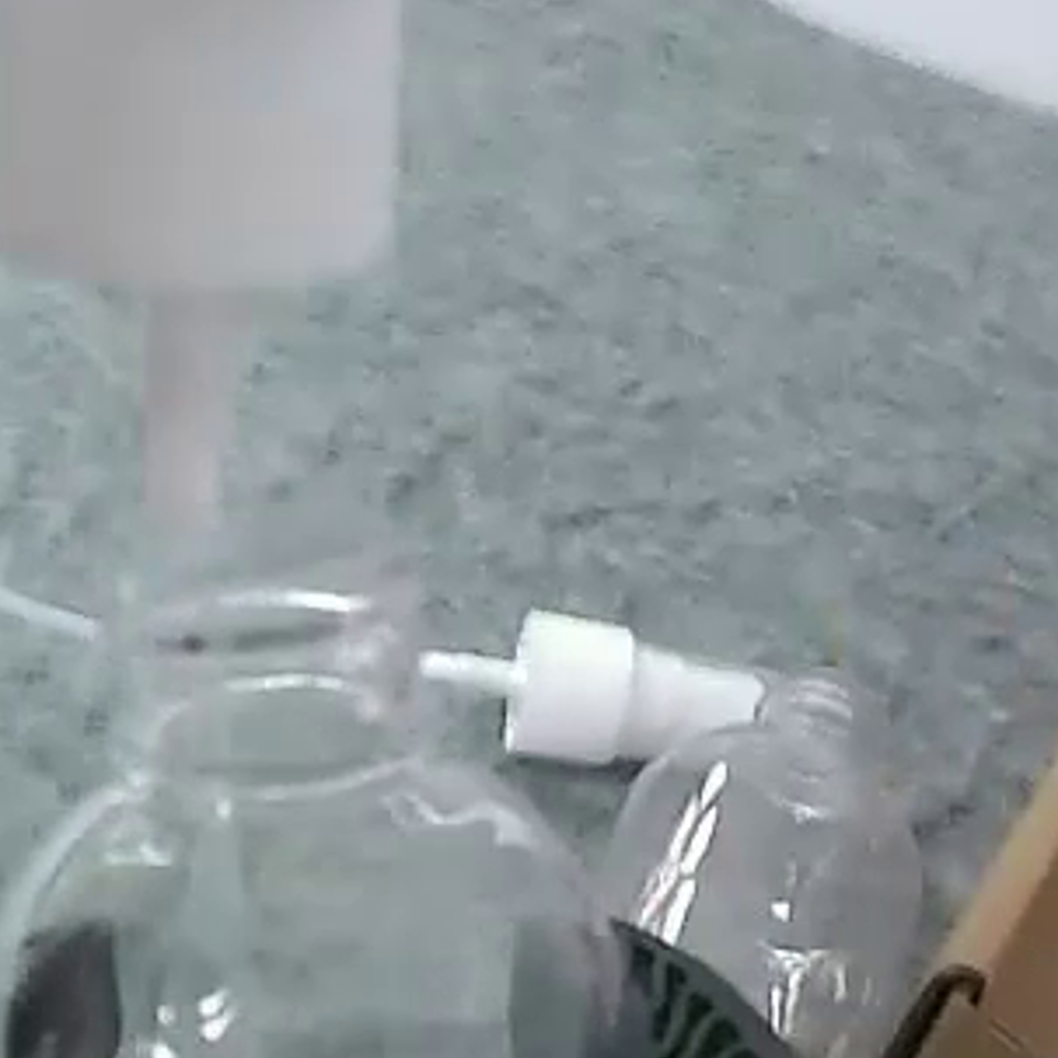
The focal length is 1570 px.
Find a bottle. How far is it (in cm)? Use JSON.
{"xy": [762, 857], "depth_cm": 23.9}
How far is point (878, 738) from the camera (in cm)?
25.7
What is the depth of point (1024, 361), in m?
0.336
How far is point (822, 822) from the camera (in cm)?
24.4
